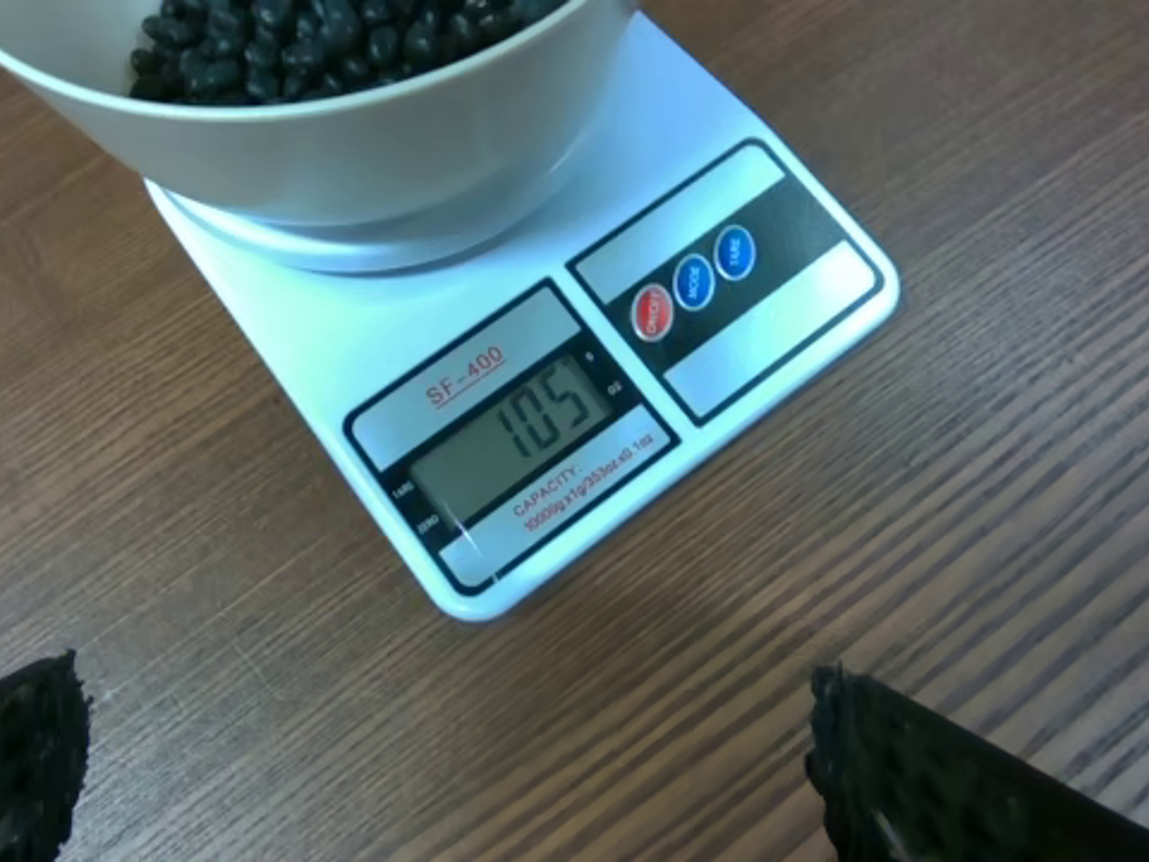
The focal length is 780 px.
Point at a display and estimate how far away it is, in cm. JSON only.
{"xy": [546, 410], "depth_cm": 19.8}
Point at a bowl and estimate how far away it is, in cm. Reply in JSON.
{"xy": [365, 156], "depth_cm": 14.5}
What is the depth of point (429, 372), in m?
0.201
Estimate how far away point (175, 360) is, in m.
0.232
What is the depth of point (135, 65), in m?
0.203
